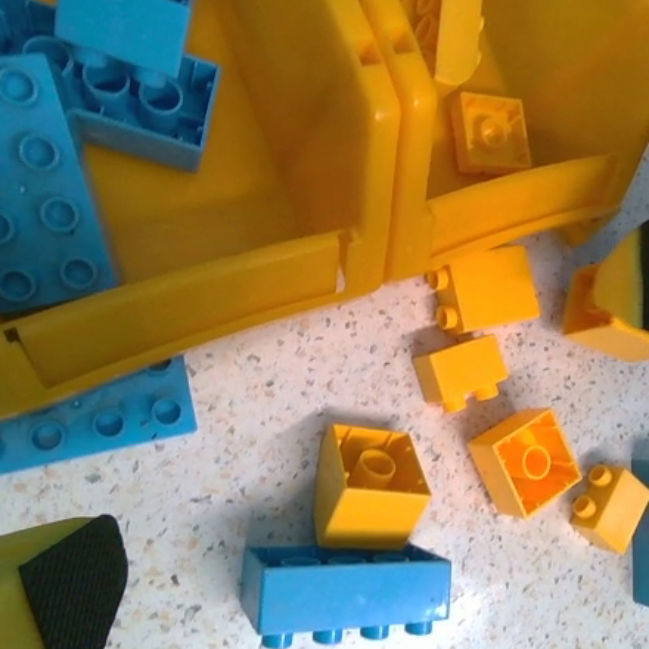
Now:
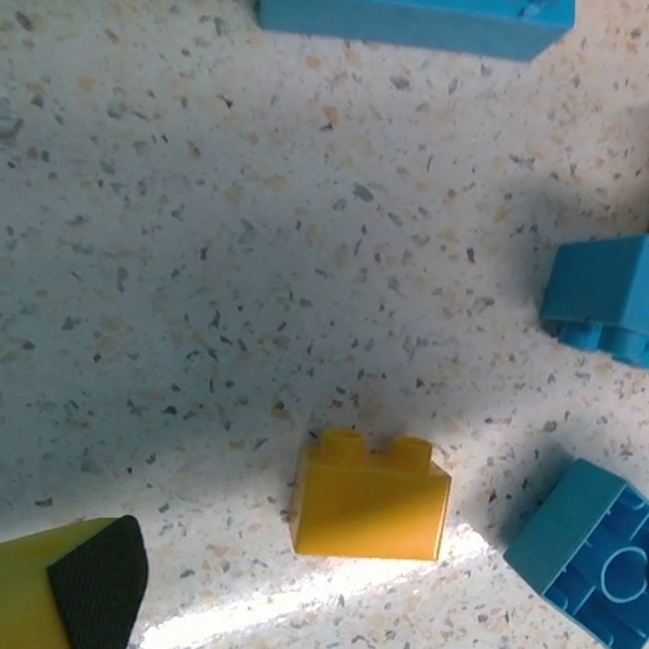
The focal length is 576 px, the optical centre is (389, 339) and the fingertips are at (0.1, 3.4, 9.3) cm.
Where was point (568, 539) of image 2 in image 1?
out of view
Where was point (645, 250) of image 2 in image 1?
[266, 581]
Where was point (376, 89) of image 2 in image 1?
[75, 488]
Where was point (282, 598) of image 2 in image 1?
out of view
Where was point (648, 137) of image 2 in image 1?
[297, 449]
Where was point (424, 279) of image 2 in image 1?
[140, 610]
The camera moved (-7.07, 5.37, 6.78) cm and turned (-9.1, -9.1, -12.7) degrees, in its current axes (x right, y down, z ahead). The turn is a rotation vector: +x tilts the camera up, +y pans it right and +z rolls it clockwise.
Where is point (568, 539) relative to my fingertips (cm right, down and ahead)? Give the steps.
Same point in image 1: out of view, so can't triangulate
Depth ≈ 13.2 cm
Right of the camera = (x - centre x) × depth / focal length = (568 - 389) × 13.2 / 576 = 4.1 cm
Down from the camera = (y - centre y) × depth / focal length = (539 - 339) × 13.2 / 576 = 4.6 cm
From the fingertips = (right, down, depth) - fingertips = (4.1, 4.6, 13.2) - (0.1, 3.4, 9.3) = (4.0, 1.2, 3.9) cm
If I closed now, would that point be between the fingertips? no
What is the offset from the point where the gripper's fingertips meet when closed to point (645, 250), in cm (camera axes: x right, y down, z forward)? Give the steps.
Same point in image 1: (266, 581)
Lens distortion: small
With the camera's turn undone = (266, 581) rotated by (9.1, 9.1, 12.7) degrees = (326, 455)
Parallax in x = 326 - 645 = -319 px
Pixels from centre = 326 - 389 = -63 px
Depth = (focal length × move right - pixels from centre × move ahead) / parallax = (576 × (-7.07) - (-63) × 6.78) / (-319) = (-4072.32 - (-427.14)) / (-319) = -3645.18 / (-319) = 11.4 cm
Right of the camera = (x - centre x) × depth / focal length = (645 - 389) × 11.4 / 576 = 5.1 cm
Down from the camera = (y - centre y) × depth / focal length = (250 - 339) × 11.4 / 576 = -1.8 cm
From the fingertips = (right, down, depth) - fingertips = (5.1, -1.8, 11.4) - (0.1, 3.4, 9.3) = (5.0, -5.2, 2.1) cm
If I closed now, would that point be between the fingertips? no
